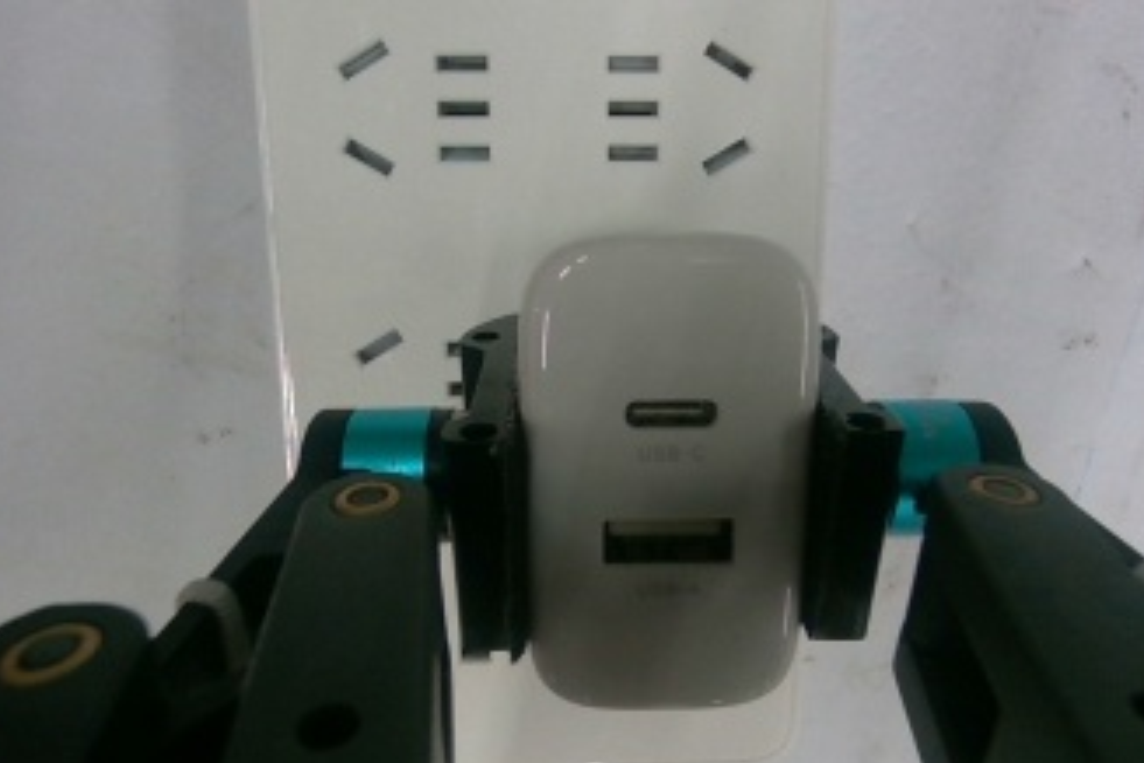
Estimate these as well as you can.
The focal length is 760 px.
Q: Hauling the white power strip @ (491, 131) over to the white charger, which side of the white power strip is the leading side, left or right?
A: Right.
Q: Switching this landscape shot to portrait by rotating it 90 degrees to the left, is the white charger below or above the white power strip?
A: Above.
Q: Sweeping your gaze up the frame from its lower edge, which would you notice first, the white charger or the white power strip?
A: The white charger.
